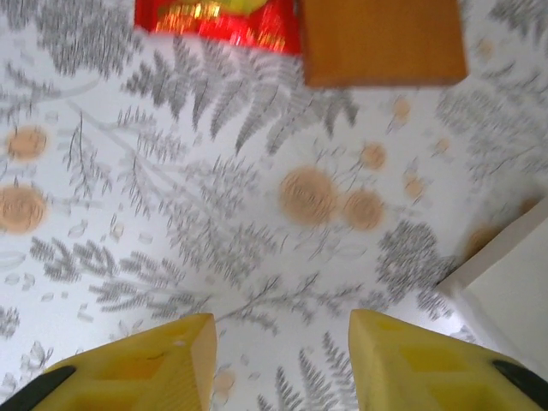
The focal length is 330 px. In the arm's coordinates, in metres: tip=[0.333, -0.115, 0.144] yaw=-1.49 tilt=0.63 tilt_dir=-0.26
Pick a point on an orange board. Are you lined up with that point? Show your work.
Orange board: pixel (358, 42)
Spot straight below the gripper: (237, 285)
Gap right in the picture ≈ 0.078 m
Gap up in the picture ≈ 0.160 m
Picture right, in the arm's axes = (cos(yaw), sin(yaw)) = (cos(-1.49), sin(-1.49)) = (0.081, -0.997)
Picture up, in the arm's axes = (-sin(yaw), cos(yaw)) = (0.997, 0.081)
Move = gap right × picture right + gap up × picture up = 0.078 × (0.081, -0.997) + 0.160 × (0.997, 0.081) = (0.166, -0.065) m
Goal = tip + move = (0.333, -0.115) + (0.166, -0.065) = (0.499, -0.180) m
Length of the move = √(0.166² + (-0.065)²) = 0.178 m
Lined up (within 0.02 m)? 0.178 ≥ 0.02, so no
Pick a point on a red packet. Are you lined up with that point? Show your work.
Red packet: pixel (271, 27)
Spot straight below the gripper: (237, 285)
Gap right in the picture ≈ 0.018 m
Gap up in the picture ≈ 0.165 m
Picture right, in the arm's axes = (cos(yaw), sin(yaw)) = (cos(-1.49), sin(-1.49)) = (0.081, -0.997)
Picture up, in the arm's axes = (-sin(yaw), cos(yaw)) = (0.997, 0.081)
Move = gap right × picture right + gap up × picture up = 0.018 × (0.081, -0.997) + 0.165 × (0.997, 0.081) = (0.166, -0.005) m
Goal = tip + move = (0.333, -0.115) + (0.166, -0.005) = (0.499, -0.120) m
Length of the move = √(0.166² + (-0.005)²) = 0.166 m
Lined up (within 0.02 m)? 0.166 ≥ 0.02, so no
